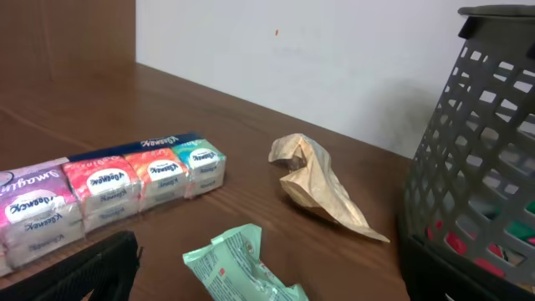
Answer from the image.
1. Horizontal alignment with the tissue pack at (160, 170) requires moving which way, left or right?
left
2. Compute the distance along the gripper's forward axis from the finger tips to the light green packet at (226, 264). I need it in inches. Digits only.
3.8
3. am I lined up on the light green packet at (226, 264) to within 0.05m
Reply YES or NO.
NO
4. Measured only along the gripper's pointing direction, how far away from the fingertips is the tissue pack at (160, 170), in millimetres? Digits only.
184
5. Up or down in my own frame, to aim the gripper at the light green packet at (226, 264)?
down
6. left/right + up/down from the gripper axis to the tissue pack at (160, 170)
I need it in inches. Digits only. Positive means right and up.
(-4.6, -3.0)
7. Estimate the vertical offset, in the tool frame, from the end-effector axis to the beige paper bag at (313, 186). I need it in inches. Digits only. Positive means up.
-4.7
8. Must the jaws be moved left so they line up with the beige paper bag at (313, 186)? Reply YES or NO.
NO
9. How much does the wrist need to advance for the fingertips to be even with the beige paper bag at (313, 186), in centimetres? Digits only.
21.7
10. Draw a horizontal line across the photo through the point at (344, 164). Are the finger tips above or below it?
below
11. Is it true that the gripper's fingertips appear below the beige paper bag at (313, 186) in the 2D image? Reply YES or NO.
YES
